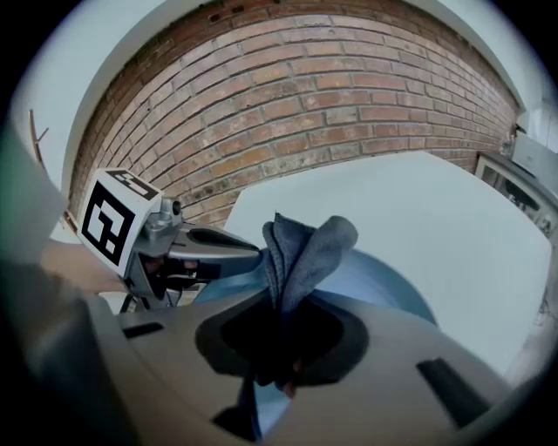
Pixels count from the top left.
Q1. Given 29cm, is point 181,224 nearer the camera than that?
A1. yes

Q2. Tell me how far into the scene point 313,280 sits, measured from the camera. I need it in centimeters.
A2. Close to 8.9cm.

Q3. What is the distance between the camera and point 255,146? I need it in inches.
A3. Looks like 15.5in.

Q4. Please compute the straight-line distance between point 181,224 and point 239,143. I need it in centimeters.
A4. About 35.8cm.

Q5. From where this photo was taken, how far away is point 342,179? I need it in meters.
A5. It's 0.345m away.

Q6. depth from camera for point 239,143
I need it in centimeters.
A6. The camera is 38.2cm from point 239,143.

